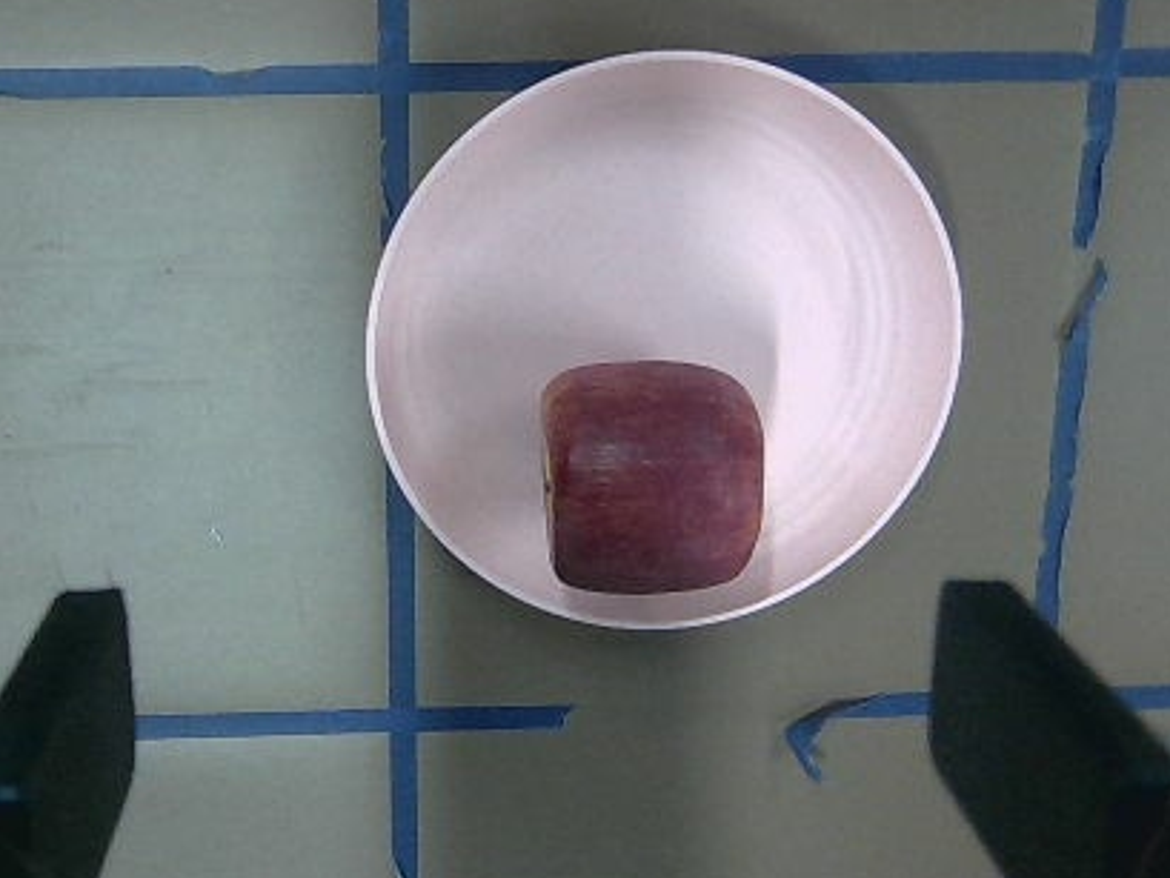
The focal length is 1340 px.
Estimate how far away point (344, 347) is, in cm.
46.7
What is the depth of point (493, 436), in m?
0.469
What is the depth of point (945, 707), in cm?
14.2
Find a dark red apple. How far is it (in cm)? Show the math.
Position in the image: (653, 444)
Opposite edges: (652, 361), (652, 593)
Size in the image = 593 − 361 = 232 px
True size ≈ 7.1 cm
Distance from the camera = focal length × true size ÷ size in the image = 1340 × 7.1 ÷ 232 = 41.0 cm
